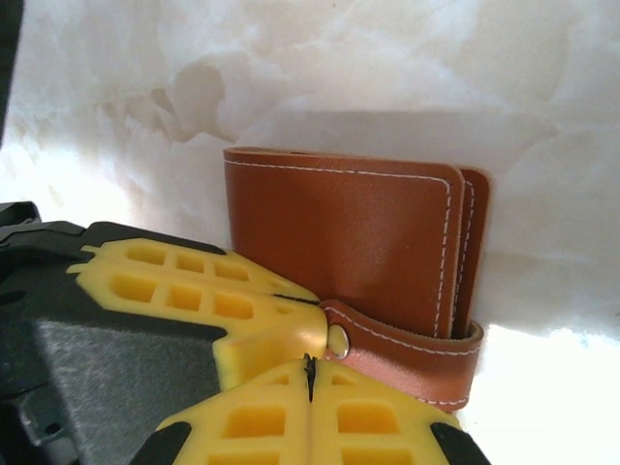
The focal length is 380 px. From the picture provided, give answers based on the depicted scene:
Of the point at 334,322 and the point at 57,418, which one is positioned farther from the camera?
the point at 334,322

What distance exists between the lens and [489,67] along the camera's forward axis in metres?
0.085

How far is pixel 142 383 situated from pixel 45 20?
0.600 feet

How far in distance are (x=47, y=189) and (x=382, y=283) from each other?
0.218 metres

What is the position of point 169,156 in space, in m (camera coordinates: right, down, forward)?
(-0.057, -0.033, 0.155)

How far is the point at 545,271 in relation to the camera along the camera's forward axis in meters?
0.091

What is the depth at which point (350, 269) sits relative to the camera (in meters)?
0.103

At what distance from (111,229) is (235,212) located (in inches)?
1.44

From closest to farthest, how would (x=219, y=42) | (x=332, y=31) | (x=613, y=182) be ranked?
(x=613, y=182), (x=332, y=31), (x=219, y=42)

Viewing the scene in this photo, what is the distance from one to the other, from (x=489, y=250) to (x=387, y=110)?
0.147 feet

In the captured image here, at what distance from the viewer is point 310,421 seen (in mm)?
63

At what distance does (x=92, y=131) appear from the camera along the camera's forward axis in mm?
180

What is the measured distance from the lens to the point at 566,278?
0.293ft

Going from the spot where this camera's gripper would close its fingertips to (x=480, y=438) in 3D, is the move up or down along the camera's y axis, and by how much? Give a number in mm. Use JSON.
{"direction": "down", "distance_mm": 26}

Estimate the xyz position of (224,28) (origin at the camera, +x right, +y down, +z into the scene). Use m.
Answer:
(-0.027, -0.067, 0.121)

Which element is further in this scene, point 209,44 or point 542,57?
point 209,44

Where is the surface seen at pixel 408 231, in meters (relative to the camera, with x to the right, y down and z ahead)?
(0.023, -0.001, 0.090)

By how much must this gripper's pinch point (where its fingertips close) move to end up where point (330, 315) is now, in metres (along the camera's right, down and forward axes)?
(0.005, -0.014, 0.013)

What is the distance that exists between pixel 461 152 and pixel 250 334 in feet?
0.220

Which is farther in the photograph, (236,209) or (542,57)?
(236,209)

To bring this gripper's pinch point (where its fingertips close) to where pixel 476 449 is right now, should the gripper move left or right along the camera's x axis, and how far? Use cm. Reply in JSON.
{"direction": "right", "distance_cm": 2.4}

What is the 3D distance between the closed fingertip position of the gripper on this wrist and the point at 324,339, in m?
0.014

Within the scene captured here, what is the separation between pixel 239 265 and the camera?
4.61 inches

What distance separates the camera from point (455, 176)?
0.082m

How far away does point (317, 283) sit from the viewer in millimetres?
110

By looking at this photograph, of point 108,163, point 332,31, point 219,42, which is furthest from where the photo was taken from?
point 108,163

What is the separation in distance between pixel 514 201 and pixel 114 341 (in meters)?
0.093
